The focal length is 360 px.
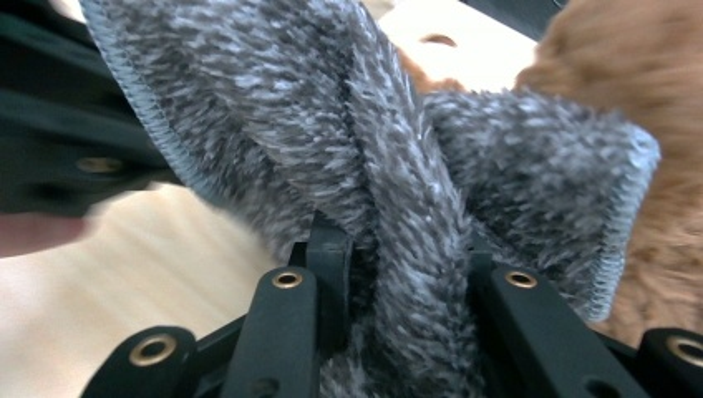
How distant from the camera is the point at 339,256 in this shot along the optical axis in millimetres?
77

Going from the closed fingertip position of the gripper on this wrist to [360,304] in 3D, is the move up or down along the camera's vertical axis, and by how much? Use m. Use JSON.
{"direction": "down", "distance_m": 0.018}

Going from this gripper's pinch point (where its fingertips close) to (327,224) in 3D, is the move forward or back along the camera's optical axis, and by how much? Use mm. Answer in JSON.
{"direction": "back", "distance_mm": 27}

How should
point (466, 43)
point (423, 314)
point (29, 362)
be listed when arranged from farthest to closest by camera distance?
point (466, 43) → point (29, 362) → point (423, 314)

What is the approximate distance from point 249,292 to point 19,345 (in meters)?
0.111

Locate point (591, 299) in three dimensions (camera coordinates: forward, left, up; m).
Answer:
(0.084, -0.057, -0.024)

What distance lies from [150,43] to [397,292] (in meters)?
0.076

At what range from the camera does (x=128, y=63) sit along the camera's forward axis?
82mm

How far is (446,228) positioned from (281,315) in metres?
0.035

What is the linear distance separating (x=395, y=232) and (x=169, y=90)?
0.063 m

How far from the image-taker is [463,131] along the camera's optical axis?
8.5 centimetres

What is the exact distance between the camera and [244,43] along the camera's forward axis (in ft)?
0.241

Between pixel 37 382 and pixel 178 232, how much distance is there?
92mm

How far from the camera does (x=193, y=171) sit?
0.098m

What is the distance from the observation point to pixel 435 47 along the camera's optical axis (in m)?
0.337

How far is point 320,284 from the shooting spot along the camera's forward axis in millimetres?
78

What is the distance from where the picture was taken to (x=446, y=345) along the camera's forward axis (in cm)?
6.9

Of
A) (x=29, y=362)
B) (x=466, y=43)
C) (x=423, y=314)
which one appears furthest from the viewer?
(x=466, y=43)

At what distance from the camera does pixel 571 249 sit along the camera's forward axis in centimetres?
8.3

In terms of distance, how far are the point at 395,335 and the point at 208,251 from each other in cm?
17.0

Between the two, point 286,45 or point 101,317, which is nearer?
point 286,45

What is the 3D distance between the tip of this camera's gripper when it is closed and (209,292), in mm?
133

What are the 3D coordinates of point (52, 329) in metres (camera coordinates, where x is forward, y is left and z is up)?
(0.182, 0.152, -0.067)

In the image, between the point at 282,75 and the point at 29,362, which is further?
the point at 29,362

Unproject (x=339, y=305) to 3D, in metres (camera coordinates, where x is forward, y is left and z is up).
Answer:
(0.077, 0.003, -0.023)

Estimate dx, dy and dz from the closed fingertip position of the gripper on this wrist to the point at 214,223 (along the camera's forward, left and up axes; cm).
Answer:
(11.0, 9.3, -0.9)

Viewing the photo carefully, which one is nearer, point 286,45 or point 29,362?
point 286,45
